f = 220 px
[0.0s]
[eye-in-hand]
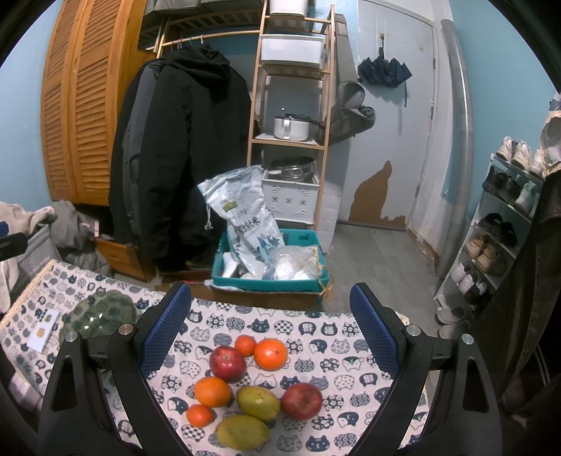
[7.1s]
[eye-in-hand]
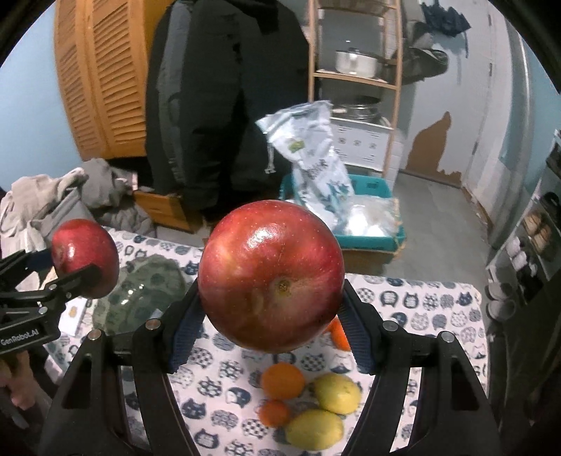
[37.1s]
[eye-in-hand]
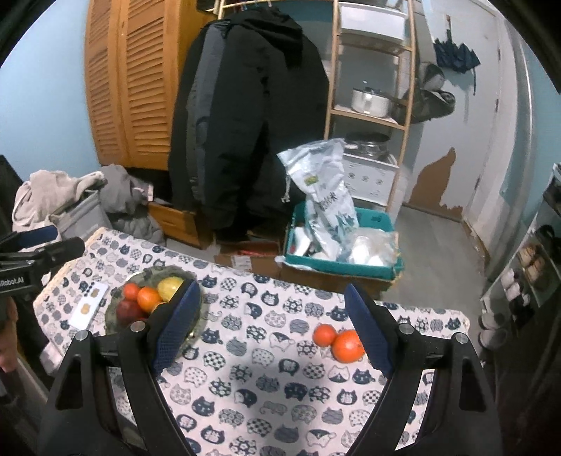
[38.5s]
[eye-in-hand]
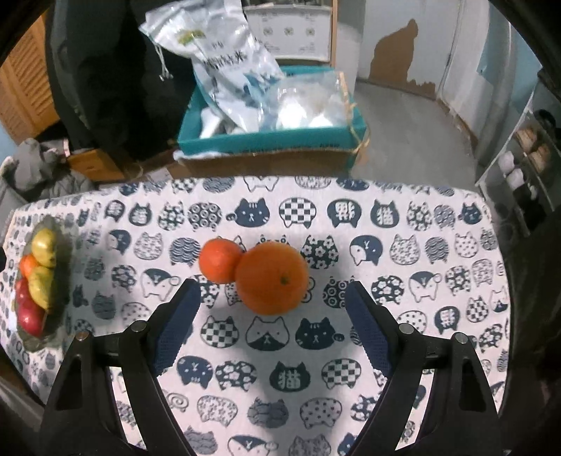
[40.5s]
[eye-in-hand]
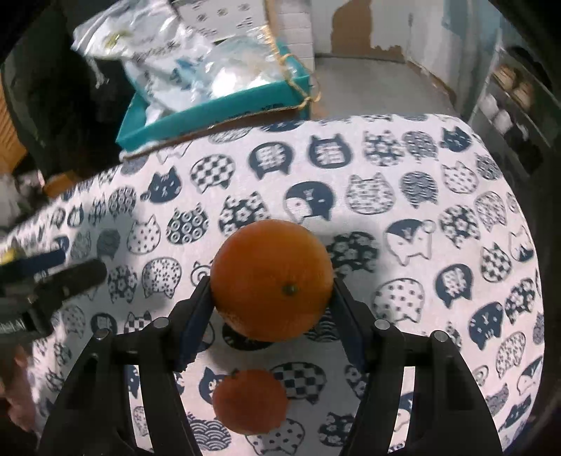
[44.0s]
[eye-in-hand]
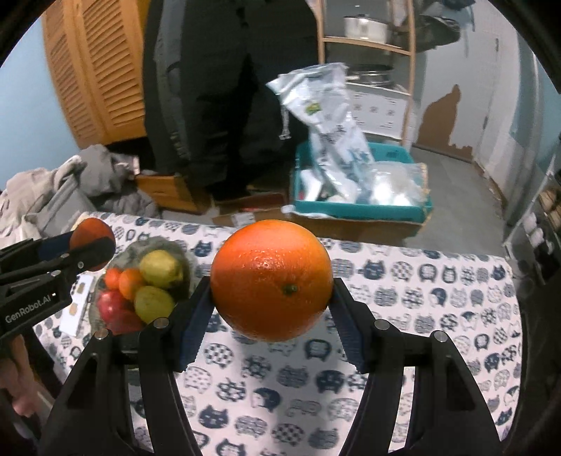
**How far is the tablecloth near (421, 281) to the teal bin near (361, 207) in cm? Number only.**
21.2

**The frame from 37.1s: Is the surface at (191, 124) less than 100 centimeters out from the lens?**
Yes.

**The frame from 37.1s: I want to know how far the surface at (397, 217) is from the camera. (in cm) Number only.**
139.9

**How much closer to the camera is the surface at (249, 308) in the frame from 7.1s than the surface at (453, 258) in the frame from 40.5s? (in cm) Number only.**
4.1

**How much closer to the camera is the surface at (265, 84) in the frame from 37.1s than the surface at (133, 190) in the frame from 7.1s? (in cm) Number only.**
39.9

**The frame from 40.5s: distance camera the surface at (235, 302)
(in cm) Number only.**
9.3

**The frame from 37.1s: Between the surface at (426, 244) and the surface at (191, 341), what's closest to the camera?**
surface at (191, 341)

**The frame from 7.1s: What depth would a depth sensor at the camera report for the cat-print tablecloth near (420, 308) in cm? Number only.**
33.4

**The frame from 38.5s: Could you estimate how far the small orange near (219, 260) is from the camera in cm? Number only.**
19.2

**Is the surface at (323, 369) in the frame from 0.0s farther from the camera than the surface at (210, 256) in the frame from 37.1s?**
No.

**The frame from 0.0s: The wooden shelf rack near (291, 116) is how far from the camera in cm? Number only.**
77.5

